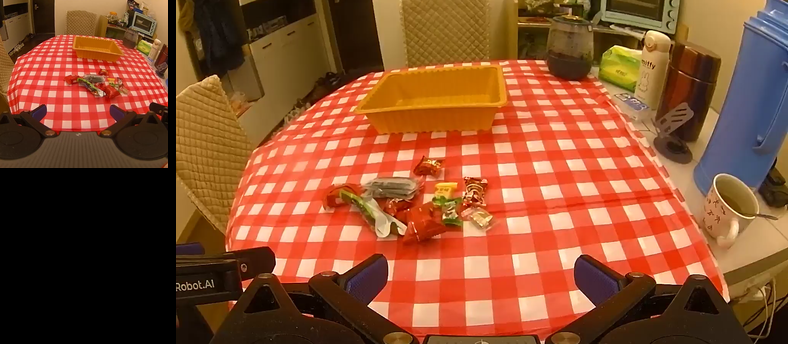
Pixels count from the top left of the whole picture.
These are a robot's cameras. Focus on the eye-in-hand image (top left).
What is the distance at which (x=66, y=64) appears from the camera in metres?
0.456

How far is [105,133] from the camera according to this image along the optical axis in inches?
2.37

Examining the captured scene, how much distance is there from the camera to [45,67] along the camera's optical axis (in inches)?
16.92

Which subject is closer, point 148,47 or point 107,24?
point 148,47

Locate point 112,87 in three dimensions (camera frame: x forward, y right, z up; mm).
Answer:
(346, 107, -14)

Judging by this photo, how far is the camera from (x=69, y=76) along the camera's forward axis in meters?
0.369

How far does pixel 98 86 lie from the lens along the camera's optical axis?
1.192 ft

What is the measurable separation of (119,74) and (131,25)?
1.182m

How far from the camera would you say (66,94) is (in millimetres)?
337

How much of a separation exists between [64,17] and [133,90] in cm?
148.7

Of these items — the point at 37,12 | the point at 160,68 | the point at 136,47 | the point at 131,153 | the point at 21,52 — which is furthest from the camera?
the point at 37,12

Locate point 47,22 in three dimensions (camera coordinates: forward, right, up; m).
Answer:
(2.514, -1.175, 2.010)

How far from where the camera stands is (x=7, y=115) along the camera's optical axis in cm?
6.7

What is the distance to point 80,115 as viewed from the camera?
0.289 metres

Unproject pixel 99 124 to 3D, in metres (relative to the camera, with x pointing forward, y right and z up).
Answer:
(0.273, 0.048, -0.125)

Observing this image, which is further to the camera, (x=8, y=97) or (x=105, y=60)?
(x=105, y=60)

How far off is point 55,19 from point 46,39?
4.704 feet

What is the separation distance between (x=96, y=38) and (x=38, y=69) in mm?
417

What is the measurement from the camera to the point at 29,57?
471 millimetres

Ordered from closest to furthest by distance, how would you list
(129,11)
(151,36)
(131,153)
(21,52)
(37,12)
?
(131,153) < (129,11) < (151,36) < (21,52) < (37,12)

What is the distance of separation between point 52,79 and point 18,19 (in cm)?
265.1

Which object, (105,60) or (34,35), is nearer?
(105,60)

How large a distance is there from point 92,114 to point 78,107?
51 mm
